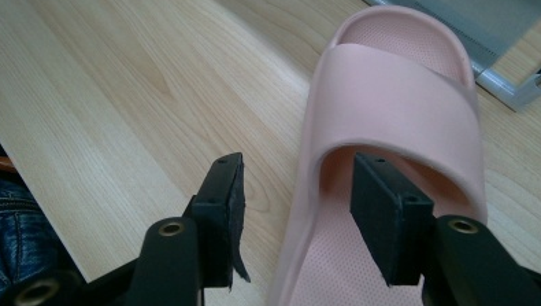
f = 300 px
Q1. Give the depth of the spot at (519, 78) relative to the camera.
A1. 20.8 cm

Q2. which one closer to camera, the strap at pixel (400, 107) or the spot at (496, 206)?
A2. the strap at pixel (400, 107)

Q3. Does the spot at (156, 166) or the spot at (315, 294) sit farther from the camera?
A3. the spot at (156, 166)

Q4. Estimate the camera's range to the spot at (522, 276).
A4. 5.3 cm

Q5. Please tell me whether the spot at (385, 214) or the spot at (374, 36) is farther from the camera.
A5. the spot at (374, 36)

